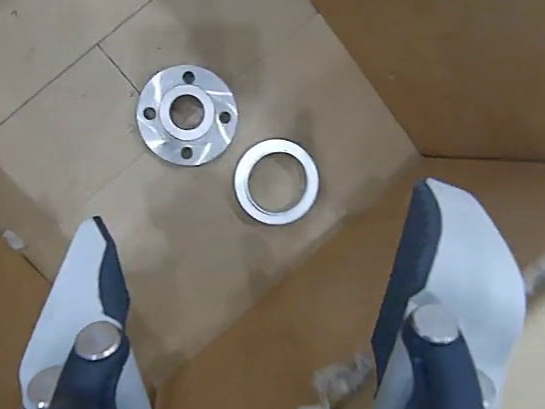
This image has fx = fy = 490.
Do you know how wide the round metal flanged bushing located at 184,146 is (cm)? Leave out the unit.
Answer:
6
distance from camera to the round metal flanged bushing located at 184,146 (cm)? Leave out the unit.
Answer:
28
